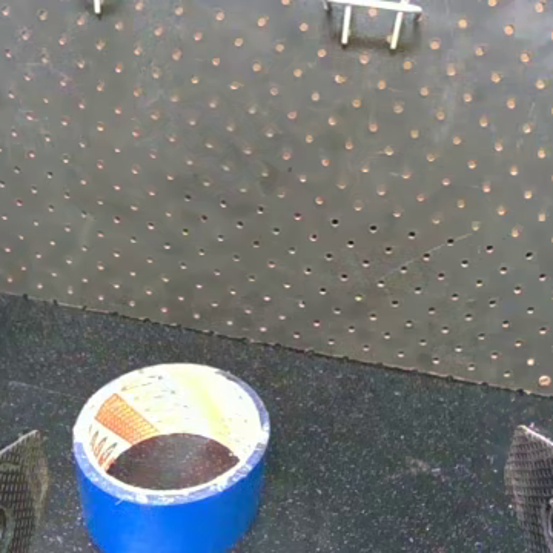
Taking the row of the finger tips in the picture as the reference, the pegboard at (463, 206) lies above it.
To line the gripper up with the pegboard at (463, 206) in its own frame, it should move 11 cm right and 4 cm down.
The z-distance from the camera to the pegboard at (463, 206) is 32 cm.
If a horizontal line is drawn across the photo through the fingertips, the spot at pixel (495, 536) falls below it.
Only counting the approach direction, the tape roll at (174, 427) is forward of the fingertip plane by 14 cm.
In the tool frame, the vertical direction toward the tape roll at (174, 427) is down.
